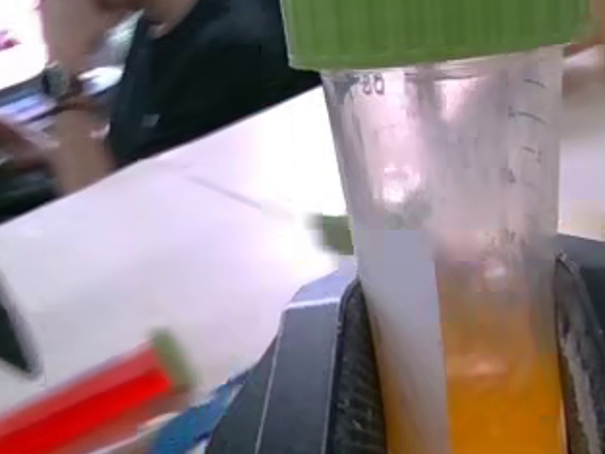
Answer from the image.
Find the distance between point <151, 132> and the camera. 961 millimeters
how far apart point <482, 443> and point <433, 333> 16 millimeters
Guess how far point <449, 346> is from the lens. 84 millimeters
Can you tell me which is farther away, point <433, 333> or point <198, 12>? point <198, 12>
